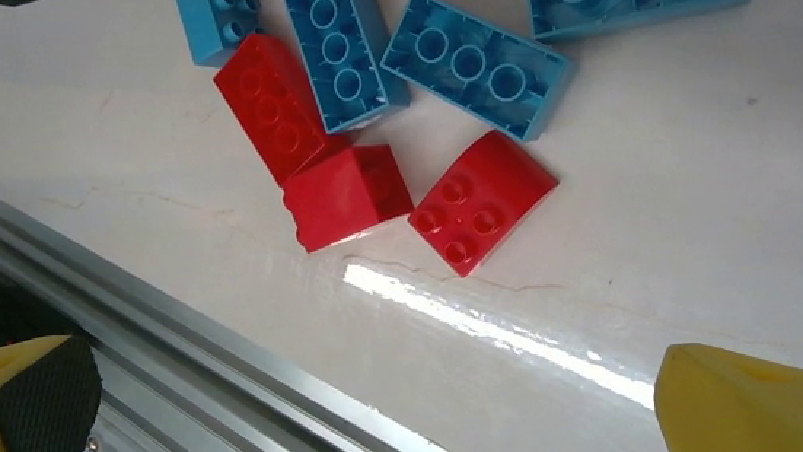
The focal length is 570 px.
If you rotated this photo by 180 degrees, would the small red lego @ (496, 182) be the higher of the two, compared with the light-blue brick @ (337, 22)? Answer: yes
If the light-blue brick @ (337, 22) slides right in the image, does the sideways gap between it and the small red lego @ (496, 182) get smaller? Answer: yes
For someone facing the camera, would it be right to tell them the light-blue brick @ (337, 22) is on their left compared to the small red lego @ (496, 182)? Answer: no
